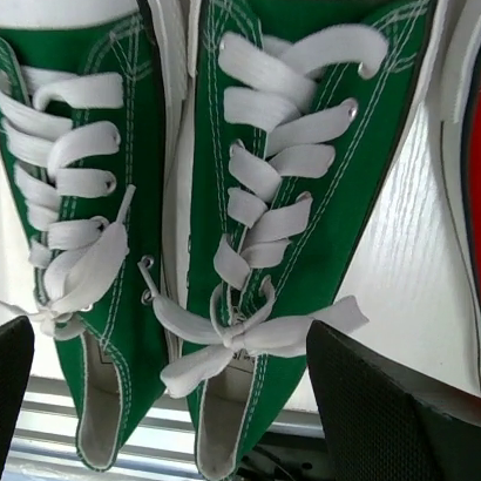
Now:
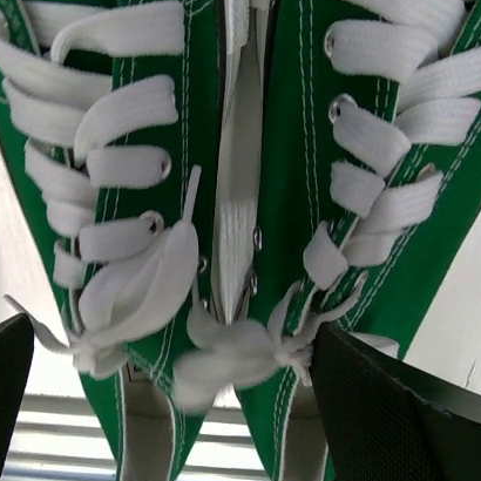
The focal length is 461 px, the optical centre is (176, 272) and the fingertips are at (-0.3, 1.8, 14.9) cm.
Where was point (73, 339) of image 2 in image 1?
[40, 307]
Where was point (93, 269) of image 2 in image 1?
[55, 254]
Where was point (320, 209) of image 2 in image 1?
[227, 224]
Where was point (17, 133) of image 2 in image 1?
[10, 156]
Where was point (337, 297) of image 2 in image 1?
[249, 296]
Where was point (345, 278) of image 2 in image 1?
[251, 279]
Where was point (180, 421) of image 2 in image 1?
[125, 385]
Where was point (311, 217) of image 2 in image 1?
[222, 231]
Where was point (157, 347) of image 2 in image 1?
[104, 319]
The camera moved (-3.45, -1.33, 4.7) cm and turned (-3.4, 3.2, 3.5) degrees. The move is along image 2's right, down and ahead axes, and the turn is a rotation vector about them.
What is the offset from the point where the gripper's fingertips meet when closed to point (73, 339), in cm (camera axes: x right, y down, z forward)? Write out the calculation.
Same point in image 1: (40, 307)
Lens distortion: small
Without the rotation = (40, 307) rotated by (3.4, -3.2, -3.5) degrees = (14, 289)
Disparity in x = 14 - 73 = -59 px
Pixels from centre = 14 - 176 = -162 px
Depth = (focal length * move right - pixels from centre * move ahead) / disparity = (461 * (-3.45) - (-162) * 4.7) / (-59) = (-1590.45 - (-761.4)) / (-59) = -829.05 / (-59) = 14.1 cm
Right of the camera = (x - centre x) * depth / focal length = (73 - 176) * 14.1 / 461 = -3.2 cm
Down from the camera = (y - centre y) * depth / focal length = (339 - 272) * 14.1 / 461 = 2.0 cm
From the fingertips = (right, down, depth) - fingertips = (-3.2, 2.0, 14.1) - (-0.3, 1.8, 14.9) = (-2.9, 0.2, -0.8) cm
Would closing now pinch that exact spot? maybe
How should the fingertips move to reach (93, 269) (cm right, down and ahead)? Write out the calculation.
Same point in image 1: (55, 254)
Lens distortion: small
Without the rotation = (55, 254) rotated by (3.4, -3.2, -3.5) degrees = (25, 234)
Disparity in x = 25 - 93 = -68 px
Pixels from centre = 25 - 176 = -151 px
Depth = (focal length * move right - pixels from centre * move ahead) / disparity = (461 * (-3.45) - (-151) * 4.7) / (-68) = (-1590.45 - (-709.7)) / (-68) = -880.75 / (-68) = 13.0 cm
Right of the camera = (x - centre x) * depth / focal length = (93 - 176) * 13.0 / 461 = -2.3 cm
Down from the camera = (y - centre y) * depth / focal length = (269 - 272) * 13.0 / 461 = -0.1 cm
From the fingertips = (right, down, depth) - fingertips = (-2.3, -0.1, 13.0) - (-0.3, 1.8, 14.9) = (-2.0, -1.9, -1.9) cm
Would closing now pinch that exact spot? no
